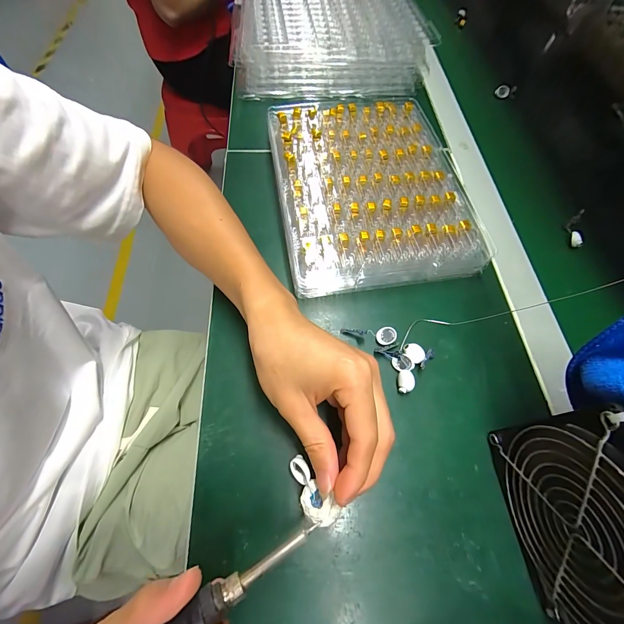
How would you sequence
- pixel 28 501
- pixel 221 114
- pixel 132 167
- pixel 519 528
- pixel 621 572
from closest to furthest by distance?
pixel 621 572, pixel 519 528, pixel 132 167, pixel 28 501, pixel 221 114

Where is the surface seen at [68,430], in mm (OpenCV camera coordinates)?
(-268, 131, 344)

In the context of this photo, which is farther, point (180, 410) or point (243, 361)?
point (180, 410)

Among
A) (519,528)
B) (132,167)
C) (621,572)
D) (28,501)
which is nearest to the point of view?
(621,572)

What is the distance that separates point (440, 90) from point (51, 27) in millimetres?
1135

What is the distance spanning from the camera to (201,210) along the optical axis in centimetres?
28.4

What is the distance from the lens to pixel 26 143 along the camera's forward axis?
0.742 ft

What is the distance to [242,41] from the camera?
418mm

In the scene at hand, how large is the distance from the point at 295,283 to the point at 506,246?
241 mm

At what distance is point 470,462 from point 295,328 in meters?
0.18

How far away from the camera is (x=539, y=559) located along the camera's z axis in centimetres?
20.7

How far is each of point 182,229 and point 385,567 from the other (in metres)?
0.32

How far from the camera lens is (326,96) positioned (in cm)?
46.5

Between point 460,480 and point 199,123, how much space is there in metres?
1.11

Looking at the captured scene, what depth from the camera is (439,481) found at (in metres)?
0.24

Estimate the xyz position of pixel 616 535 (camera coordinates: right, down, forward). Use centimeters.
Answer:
(15.3, 11.2, 15.7)

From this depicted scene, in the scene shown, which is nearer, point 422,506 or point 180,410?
point 422,506

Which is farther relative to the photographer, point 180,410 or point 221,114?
point 221,114

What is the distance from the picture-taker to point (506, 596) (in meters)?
0.21

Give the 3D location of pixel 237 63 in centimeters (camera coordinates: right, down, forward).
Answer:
(-10.2, -33.8, 42.4)

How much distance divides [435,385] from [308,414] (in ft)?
0.43

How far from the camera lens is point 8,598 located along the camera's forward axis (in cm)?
32.0

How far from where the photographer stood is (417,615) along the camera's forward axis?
0.21 metres
